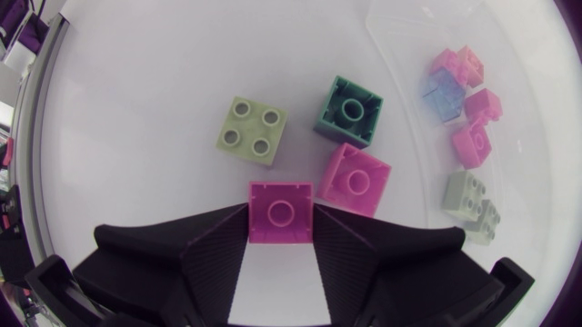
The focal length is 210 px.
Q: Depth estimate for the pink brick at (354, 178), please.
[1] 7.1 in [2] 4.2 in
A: 2
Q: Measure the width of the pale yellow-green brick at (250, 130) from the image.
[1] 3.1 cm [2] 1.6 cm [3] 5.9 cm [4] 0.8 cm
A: 1
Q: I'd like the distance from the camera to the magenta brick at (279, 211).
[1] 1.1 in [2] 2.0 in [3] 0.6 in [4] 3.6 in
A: 4
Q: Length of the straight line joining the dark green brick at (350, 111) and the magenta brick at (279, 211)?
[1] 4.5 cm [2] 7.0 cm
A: 2
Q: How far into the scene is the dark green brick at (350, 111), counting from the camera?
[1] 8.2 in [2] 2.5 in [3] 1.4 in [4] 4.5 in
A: 4
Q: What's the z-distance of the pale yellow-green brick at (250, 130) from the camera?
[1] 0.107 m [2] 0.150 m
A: 1
